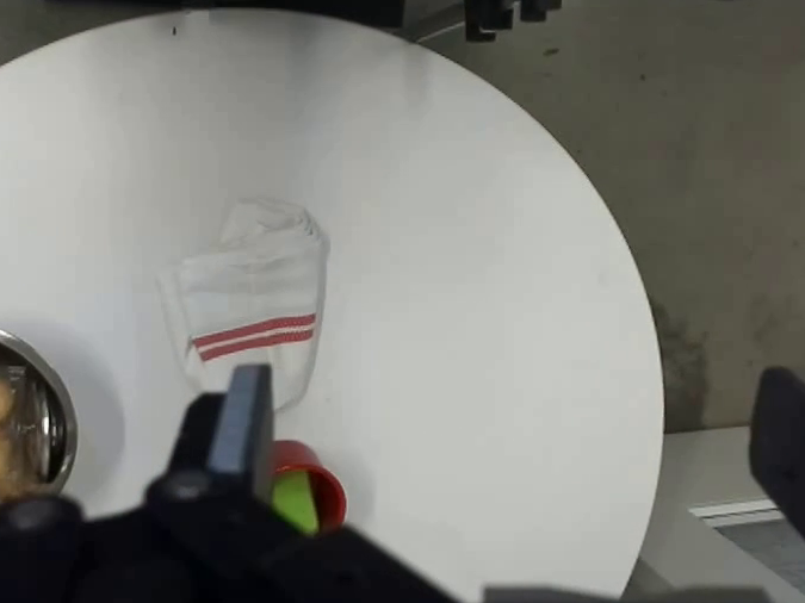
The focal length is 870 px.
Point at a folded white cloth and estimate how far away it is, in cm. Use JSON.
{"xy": [253, 290], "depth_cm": 85.2}
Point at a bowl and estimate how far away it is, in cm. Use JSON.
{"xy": [62, 410], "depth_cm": 76.6}
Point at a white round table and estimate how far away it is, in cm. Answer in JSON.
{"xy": [472, 290], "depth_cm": 89.9}
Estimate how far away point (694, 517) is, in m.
1.577
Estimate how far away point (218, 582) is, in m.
0.100
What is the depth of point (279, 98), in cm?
83.7
